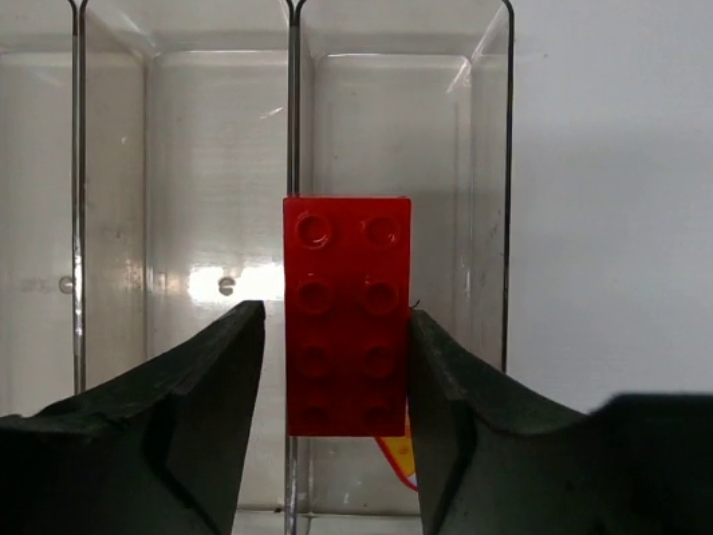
Of the two, the point at [133, 174] and the point at [294, 413], the one nearest the camera is the point at [294, 413].
The point at [327, 504] lies at roughly 0.257 m from the camera.
The straight-line distance between the point at [221, 232] and the point at [20, 153] is 0.107 m.
Between the point at [86, 385] and the point at [79, 16], the distance is 0.169 m.
The distance between the lens and the point at [86, 385] is 0.257 m.
Of the point at [79, 16] and the point at [20, 153], the camera is closer to the point at [79, 16].
The distance from the camera to the point at [221, 232] is 0.253 m.
